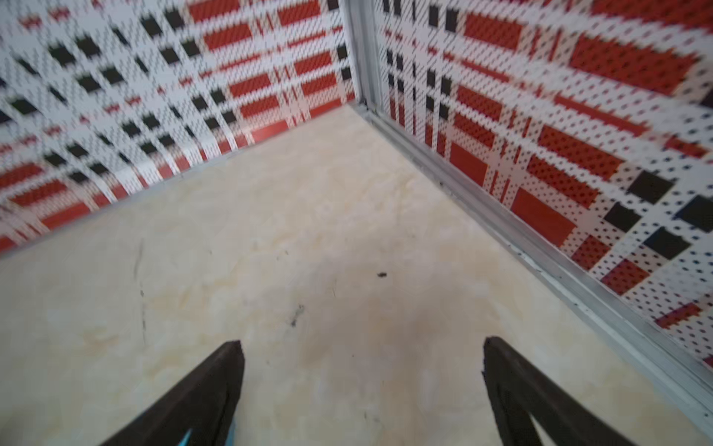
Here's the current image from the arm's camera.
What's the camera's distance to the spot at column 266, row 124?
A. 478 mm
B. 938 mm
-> A
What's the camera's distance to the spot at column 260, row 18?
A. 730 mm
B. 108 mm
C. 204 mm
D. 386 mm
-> D
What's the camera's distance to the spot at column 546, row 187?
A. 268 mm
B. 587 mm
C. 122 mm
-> A
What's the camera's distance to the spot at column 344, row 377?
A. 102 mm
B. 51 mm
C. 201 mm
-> C
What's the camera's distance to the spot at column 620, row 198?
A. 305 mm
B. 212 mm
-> B
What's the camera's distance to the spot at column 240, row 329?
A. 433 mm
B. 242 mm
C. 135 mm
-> B
